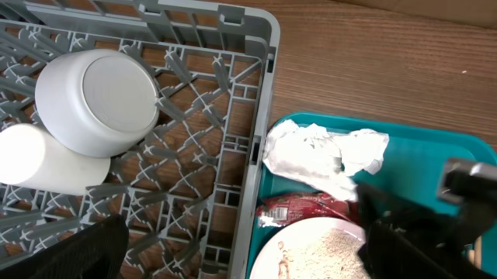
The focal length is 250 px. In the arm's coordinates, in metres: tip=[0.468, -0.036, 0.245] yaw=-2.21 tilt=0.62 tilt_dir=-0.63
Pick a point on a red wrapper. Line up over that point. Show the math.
Red wrapper: pixel (287, 208)
Going straight down, the gripper lands at: (248, 200)
Error right in the image ≈ 0.048 m
Error up in the image ≈ -0.016 m
Image right, in the arm's axes = (cos(yaw), sin(yaw)) = (cos(-2.21), sin(-2.21)) = (-0.597, -0.803)
Image up, in the arm's axes = (-sin(yaw), cos(yaw)) = (0.803, -0.597)
Move = error right × image right + error up × image up = 0.048 × (-0.597, -0.803) + (-0.016) × (0.803, -0.597) = (-0.042, -0.029) m
Goal = tip + move = (0.468, -0.036) + (-0.042, -0.029) = (0.426, -0.065) m
Distance to move = √((-0.042)² + (-0.029)²) = 0.051 m
Lined up before the move (within 0.02 m)? 0.051 ≥ 0.02, so no
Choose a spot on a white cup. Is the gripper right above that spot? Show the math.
White cup: pixel (95, 92)
Going straight down, the gripper lands at: (248, 200)
Error right in the image ≈ -0.144 m
Error up in the image ≈ 0.098 m
Image right, in the arm's axes = (cos(yaw), sin(yaw)) = (cos(-2.21), sin(-2.21)) = (-0.597, -0.803)
Image up, in the arm's axes = (-sin(yaw), cos(yaw)) = (0.803, -0.597)
Move = error right × image right + error up × image up = -0.144 × (-0.597, -0.803) + 0.098 × (0.803, -0.597) = (0.165, 0.057) m
Goal = tip + move = (0.468, -0.036) + (0.165, 0.057) = (0.633, 0.021) m
Distance to move = √(0.165² + 0.057²) = 0.175 m
Lined up (within 0.02 m)? 0.175 ≥ 0.02, so no
